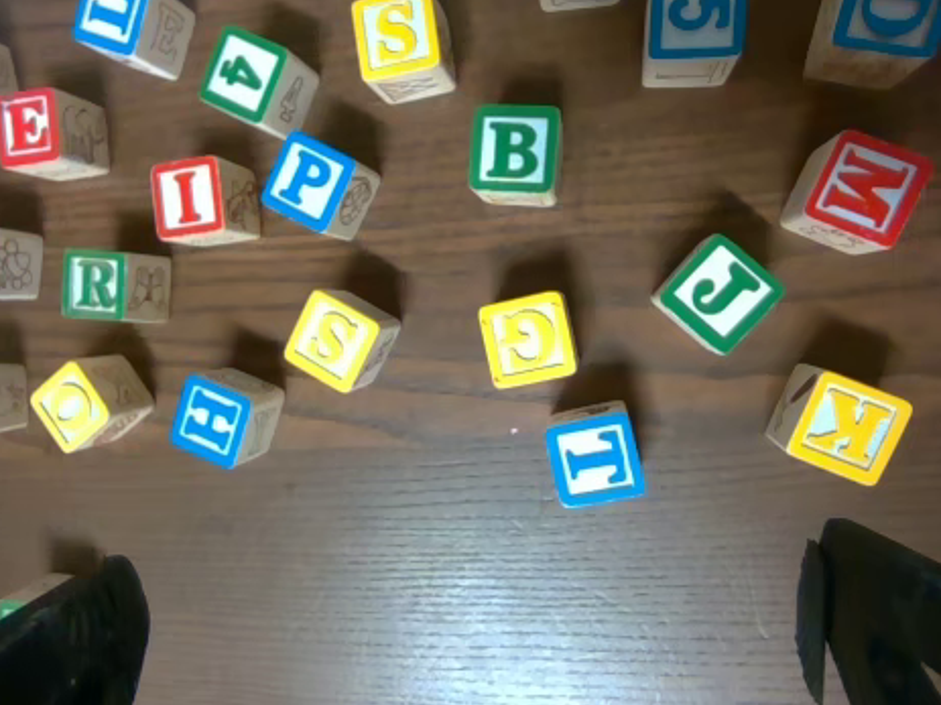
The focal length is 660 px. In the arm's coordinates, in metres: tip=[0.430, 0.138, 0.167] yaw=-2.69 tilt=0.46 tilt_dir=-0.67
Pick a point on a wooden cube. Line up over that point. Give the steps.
Wooden cube: at (92, 401)
Where the gripper would land: (544, 448)
Error right in the picture ≈ -0.187 m
Error up in the picture ≈ 0.012 m
Picture right, in the arm's axes = (cos(yaw), sin(yaw)) = (cos(-2.69), sin(-2.69)) = (-0.900, -0.436)
Picture up, in the arm's axes = (-sin(yaw), cos(yaw)) = (0.436, -0.900)
Move = error right * picture right + error up * picture up = -0.187 * (-0.900, -0.436) + 0.012 * (0.436, -0.900) = (0.174, 0.071) m
Goal = tip + move = (0.430, 0.138) + (0.174, 0.071) = (0.604, 0.209) m
Distance to move = sqrt(0.174^2 + 0.071^2) = 0.188 m
Lined up before moving (within 0.02 m)? 0.188 >= 0.02, so no
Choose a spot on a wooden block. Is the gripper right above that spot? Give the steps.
Wooden block: at (346, 332)
Where the gripper would land: (544, 448)
Error right in the picture ≈ -0.074 m
Error up in the picture ≈ 0.042 m
Picture right, in the arm's axes = (cos(yaw), sin(yaw)) = (cos(-2.69), sin(-2.69)) = (-0.900, -0.436)
Picture up, in the arm's axes = (-sin(yaw), cos(yaw)) = (0.436, -0.900)
Move = error right * picture right + error up * picture up = -0.074 * (-0.900, -0.436) + 0.042 * (0.436, -0.900) = (0.085, -0.006) m
Goal = tip + move = (0.430, 0.138) + (0.085, -0.006) = (0.515, 0.132) m
Distance to move = sqrt(0.085^2 + (-0.006)^2) = 0.085 m
Lined up (within 0.02 m)? 0.085 >= 0.02, so no
